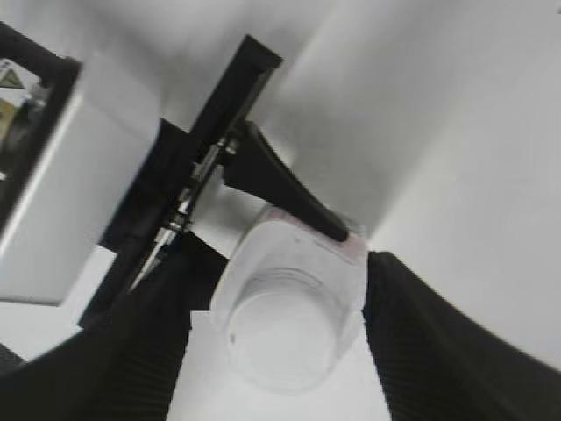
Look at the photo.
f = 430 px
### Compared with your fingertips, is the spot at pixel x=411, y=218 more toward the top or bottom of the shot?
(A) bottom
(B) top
B

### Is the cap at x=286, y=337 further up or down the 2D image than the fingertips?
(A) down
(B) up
A

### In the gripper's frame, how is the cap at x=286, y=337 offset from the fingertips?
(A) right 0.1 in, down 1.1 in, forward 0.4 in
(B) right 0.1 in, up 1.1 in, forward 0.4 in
A

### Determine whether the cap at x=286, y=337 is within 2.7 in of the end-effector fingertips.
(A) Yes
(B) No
A

